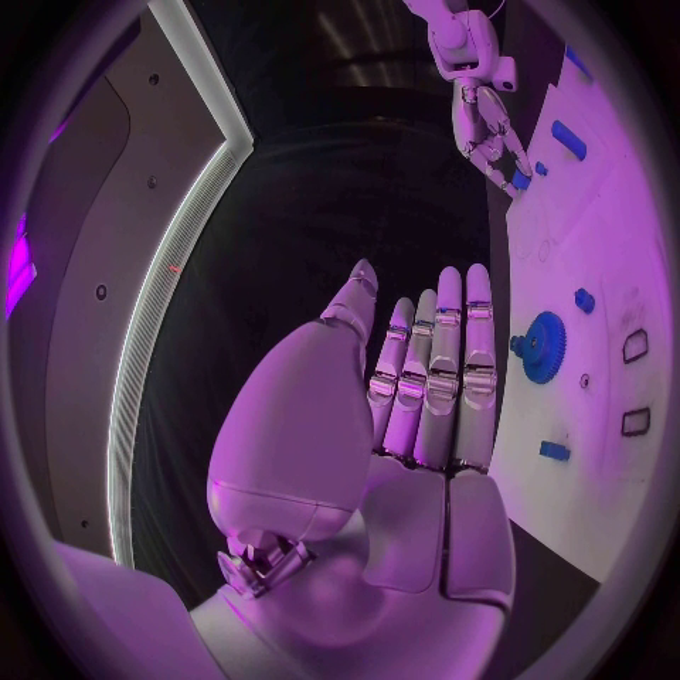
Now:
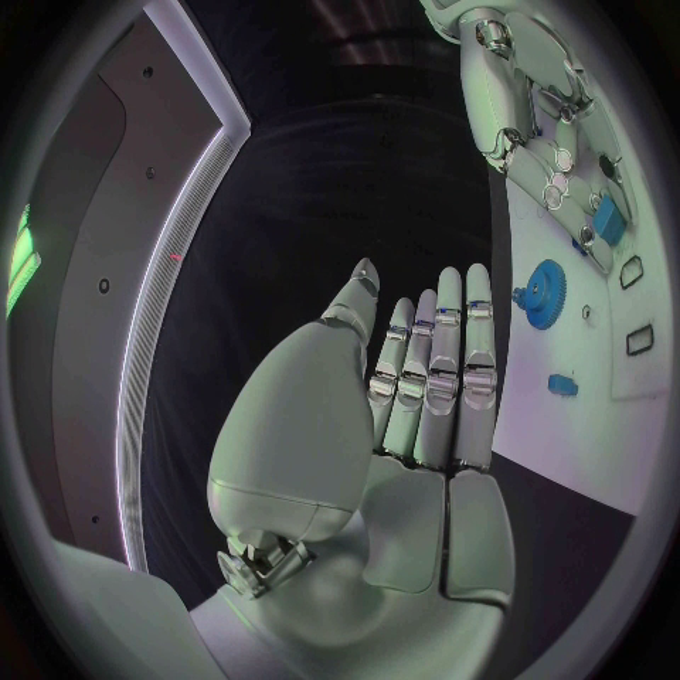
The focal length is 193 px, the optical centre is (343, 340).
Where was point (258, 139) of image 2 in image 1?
[260, 156]
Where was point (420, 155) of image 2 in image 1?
[420, 179]
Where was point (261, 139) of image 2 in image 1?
[263, 156]
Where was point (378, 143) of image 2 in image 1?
[379, 166]
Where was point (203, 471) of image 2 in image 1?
[195, 486]
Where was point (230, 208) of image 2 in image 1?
[229, 223]
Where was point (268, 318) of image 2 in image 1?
[263, 340]
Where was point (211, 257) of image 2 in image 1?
[209, 271]
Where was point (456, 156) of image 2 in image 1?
[457, 182]
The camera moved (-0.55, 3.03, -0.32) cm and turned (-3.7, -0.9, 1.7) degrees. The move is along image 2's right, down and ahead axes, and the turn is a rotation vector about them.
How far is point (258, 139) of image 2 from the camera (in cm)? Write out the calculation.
Match in image 1: (260, 156)
Lens distortion: too large to triangulate
Estimated depth ≈ 107.0 cm
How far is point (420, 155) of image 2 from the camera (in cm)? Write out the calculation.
Match in image 1: (420, 179)
Lens distortion: too large to triangulate
Estimated depth ≈ 58.4 cm
